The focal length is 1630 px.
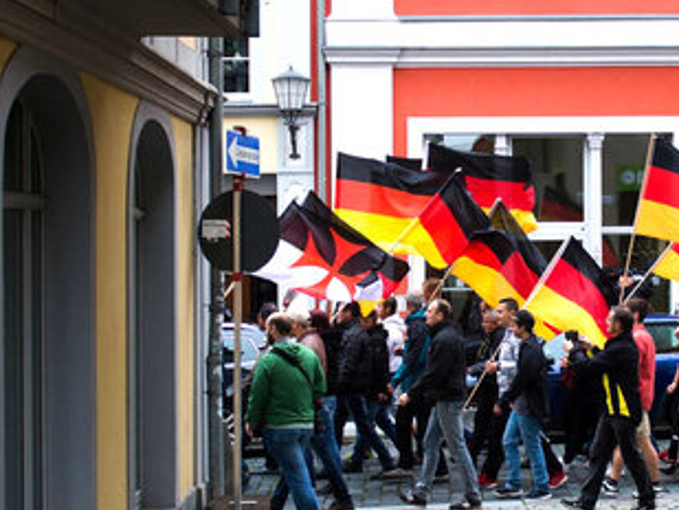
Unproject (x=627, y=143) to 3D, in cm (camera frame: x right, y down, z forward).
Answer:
(463, -179, 2606)

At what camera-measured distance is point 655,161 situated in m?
14.1

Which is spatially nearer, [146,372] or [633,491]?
[146,372]

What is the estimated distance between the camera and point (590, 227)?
26.0 m

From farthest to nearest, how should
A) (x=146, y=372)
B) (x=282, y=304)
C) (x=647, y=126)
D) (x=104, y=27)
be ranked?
(x=647, y=126) → (x=282, y=304) → (x=146, y=372) → (x=104, y=27)

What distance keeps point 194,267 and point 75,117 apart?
336cm

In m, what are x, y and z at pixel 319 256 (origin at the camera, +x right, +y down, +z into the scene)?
(-0.20, 0.01, 17.10)

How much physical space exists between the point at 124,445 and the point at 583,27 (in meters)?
17.1

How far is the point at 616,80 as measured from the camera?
26.0 m

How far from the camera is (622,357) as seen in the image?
13656 millimetres

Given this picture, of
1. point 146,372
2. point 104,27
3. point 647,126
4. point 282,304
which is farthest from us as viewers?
point 647,126

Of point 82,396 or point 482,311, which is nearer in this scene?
point 82,396

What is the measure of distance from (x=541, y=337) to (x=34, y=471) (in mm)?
8367

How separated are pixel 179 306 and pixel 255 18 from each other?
2704 millimetres

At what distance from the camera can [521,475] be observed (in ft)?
56.3

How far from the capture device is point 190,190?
12.4 metres

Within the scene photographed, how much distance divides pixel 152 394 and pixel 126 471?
4.57 ft

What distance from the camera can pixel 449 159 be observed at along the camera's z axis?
1864 cm

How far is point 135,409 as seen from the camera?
35.8 ft

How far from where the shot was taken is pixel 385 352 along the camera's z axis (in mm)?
16105

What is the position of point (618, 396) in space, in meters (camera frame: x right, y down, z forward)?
(2.36, 1.20, 13.73)

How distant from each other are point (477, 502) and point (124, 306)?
543 centimetres
